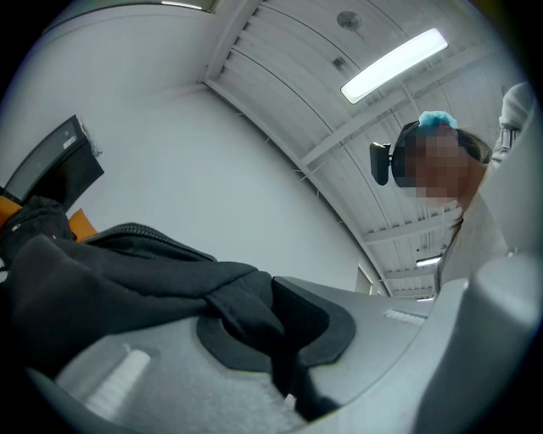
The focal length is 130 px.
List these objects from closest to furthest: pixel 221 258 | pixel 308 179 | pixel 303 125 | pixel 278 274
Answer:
pixel 221 258 → pixel 278 274 → pixel 303 125 → pixel 308 179

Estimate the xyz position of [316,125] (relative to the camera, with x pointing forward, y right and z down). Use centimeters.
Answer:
(142.5, 60.5, -118.6)

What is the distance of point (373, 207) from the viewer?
1.837 meters

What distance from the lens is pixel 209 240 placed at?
991 mm

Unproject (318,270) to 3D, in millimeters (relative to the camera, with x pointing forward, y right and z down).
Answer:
(1585, 643, 752)

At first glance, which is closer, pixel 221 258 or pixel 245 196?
pixel 221 258

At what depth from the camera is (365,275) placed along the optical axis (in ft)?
8.811

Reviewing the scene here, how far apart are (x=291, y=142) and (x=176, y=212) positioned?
169.6cm

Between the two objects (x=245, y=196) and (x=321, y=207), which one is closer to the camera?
(x=245, y=196)

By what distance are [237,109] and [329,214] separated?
228.0 centimetres

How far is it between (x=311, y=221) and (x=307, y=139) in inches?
46.54

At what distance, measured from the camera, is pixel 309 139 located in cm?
161.5

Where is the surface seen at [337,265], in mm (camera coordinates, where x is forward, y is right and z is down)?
(1861, 1076, 823)

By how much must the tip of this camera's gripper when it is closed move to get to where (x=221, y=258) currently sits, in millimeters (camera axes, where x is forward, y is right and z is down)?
(882, -420, 311)

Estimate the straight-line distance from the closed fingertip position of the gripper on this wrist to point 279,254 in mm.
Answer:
1273

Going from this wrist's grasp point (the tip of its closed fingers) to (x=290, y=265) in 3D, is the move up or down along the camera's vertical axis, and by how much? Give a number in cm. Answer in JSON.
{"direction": "down", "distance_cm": 51.3}

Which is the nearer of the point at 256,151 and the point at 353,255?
the point at 256,151

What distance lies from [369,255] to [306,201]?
6.762ft

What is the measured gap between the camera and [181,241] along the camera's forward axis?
86.6cm

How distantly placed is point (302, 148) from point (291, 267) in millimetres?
1647

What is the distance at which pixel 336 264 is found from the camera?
186.1 centimetres

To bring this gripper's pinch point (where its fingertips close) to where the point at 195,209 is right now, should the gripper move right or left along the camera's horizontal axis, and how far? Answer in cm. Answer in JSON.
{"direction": "left", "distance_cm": 64.4}

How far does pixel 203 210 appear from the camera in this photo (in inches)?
40.54

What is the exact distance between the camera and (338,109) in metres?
1.164

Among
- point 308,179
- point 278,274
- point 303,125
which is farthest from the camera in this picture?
point 308,179

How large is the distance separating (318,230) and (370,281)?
282.1 centimetres

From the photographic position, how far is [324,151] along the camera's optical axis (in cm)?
146.7
